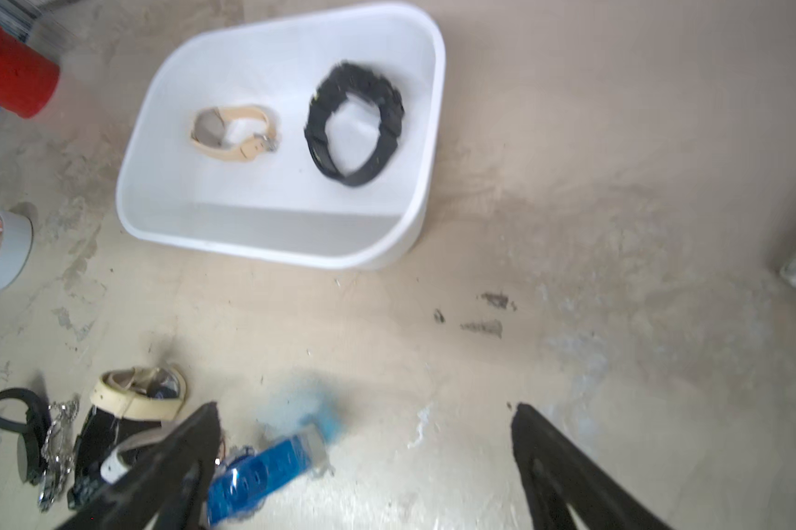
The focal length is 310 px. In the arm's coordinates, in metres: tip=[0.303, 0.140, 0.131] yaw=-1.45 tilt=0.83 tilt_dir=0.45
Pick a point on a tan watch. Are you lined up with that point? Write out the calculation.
Tan watch: at (259, 144)
Where the gripper would land if it went straight down: (428, 391)
Error right in the picture ≈ -0.137 m
Error up in the picture ≈ 0.188 m
Picture right, in the arm's axes = (cos(yaw), sin(yaw)) = (cos(-1.45), sin(-1.45)) = (0.121, -0.993)
Picture up, in the arm's axes = (-sin(yaw), cos(yaw)) = (0.993, 0.121)
Move = error right × picture right + error up × picture up = -0.137 × (0.121, -0.993) + 0.188 × (0.993, 0.121) = (0.170, 0.159) m
New position = tip + move = (0.303, 0.140) + (0.170, 0.159) = (0.473, 0.299) m
Distance to move = √(0.170² + 0.159²) = 0.233 m
Lined up (within 0.02 m)? 0.233 ≥ 0.02, so no
